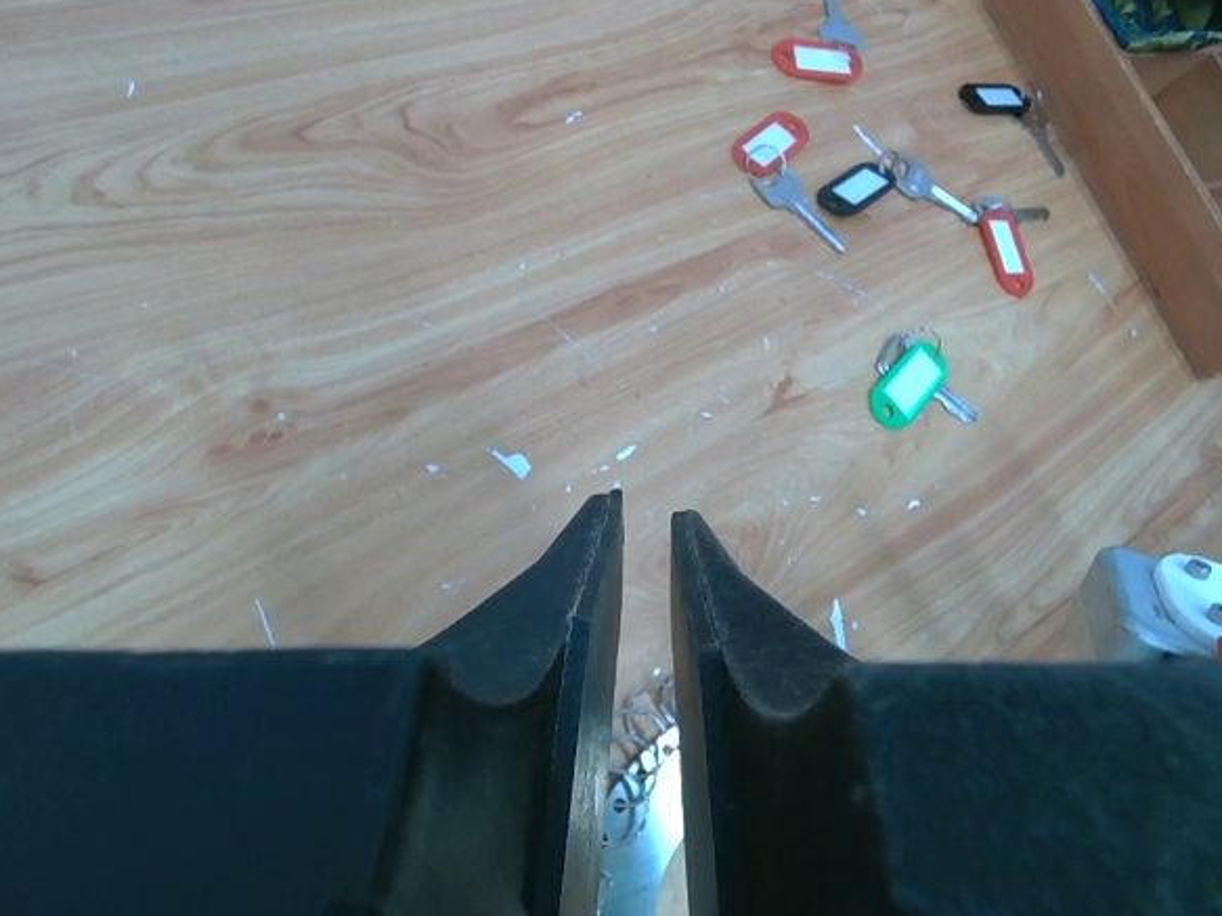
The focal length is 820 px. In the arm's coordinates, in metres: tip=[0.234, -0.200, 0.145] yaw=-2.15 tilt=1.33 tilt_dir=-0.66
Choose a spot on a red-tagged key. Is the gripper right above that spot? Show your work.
Red-tagged key: pixel (803, 57)
Where the gripper would land: (512, 643)
Gap right in the image ≈ 0.117 m
Gap up in the image ≈ 0.295 m
Image right, in the arm's axes = (cos(yaw), sin(yaw)) = (cos(-2.15), sin(-2.15)) = (-0.547, -0.837)
Image up, in the arm's axes = (-sin(yaw), cos(yaw)) = (0.837, -0.547)
Move = gap right × image right + gap up × image up = 0.117 × (-0.547, -0.837) + 0.295 × (0.837, -0.547) = (0.183, -0.259) m
New position = tip + move = (0.234, -0.200) + (0.183, -0.259) = (0.417, -0.459) m
Length of the move = √(0.183² + (-0.259)²) = 0.317 m
Lined up (within 0.02 m)? 0.317 ≥ 0.02, so no
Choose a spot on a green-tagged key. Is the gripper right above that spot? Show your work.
Green-tagged key: pixel (914, 380)
Where the gripper would land: (512, 643)
Gap right in the image ≈ 0.162 m
Gap up in the image ≈ 0.123 m
Image right, in the arm's axes = (cos(yaw), sin(yaw)) = (cos(-2.15), sin(-2.15)) = (-0.547, -0.837)
Image up, in the arm's axes = (-sin(yaw), cos(yaw)) = (0.837, -0.547)
Move = gap right × image right + gap up × image up = 0.162 × (-0.547, -0.837) + 0.123 × (0.837, -0.547) = (0.014, -0.203) m
New position = tip + move = (0.234, -0.200) + (0.014, -0.203) = (0.248, -0.403) m
Length of the move = √(0.014² + (-0.203)²) = 0.203 m
Lined up (within 0.02 m)? 0.203 ≥ 0.02, so no
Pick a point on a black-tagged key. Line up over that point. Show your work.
Black-tagged key: pixel (864, 183)
Where the gripper would land: (512, 643)
Gap right in the image ≈ 0.146 m
Gap up in the image ≈ 0.224 m
Image right, in the arm's axes = (cos(yaw), sin(yaw)) = (cos(-2.15), sin(-2.15)) = (-0.547, -0.837)
Image up, in the arm's axes = (-sin(yaw), cos(yaw)) = (0.837, -0.547)
Move = gap right × image right + gap up × image up = 0.146 × (-0.547, -0.837) + 0.224 × (0.837, -0.547) = (0.108, -0.245) m
New position = tip + move = (0.234, -0.200) + (0.108, -0.245) = (0.342, -0.445) m
Length of the move = √(0.108² + (-0.245)²) = 0.268 m
Already lined up (within 0.02 m)? 0.268 ≥ 0.02, so no
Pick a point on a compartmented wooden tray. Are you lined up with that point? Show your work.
Compartmented wooden tray: pixel (1158, 172)
Where the gripper would land: (512, 643)
Gap right in the image ≈ 0.308 m
Gap up in the image ≈ 0.259 m
Image right, in the arm's axes = (cos(yaw), sin(yaw)) = (cos(-2.15), sin(-2.15)) = (-0.547, -0.837)
Image up, in the arm's axes = (-sin(yaw), cos(yaw)) = (0.837, -0.547)
Move = gap right × image right + gap up × image up = 0.308 × (-0.547, -0.837) + 0.259 × (0.837, -0.547) = (0.048, -0.399) m
New position = tip + move = (0.234, -0.200) + (0.048, -0.399) = (0.282, -0.599) m
Length of the move = √(0.048² + (-0.399)²) = 0.402 m
Lined up (within 0.02 m)? 0.402 ≥ 0.02, so no
